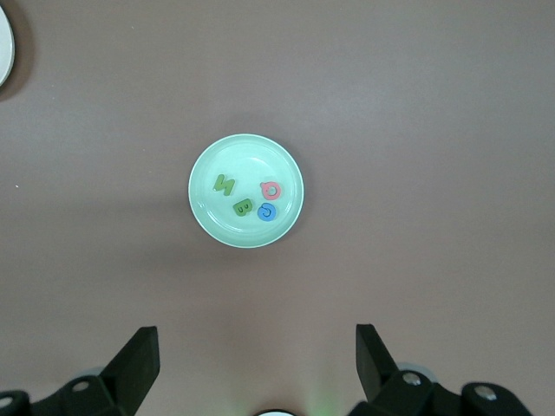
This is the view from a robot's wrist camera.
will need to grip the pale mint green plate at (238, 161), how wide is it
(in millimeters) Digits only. 198
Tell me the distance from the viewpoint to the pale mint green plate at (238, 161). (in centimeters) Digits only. 58.8
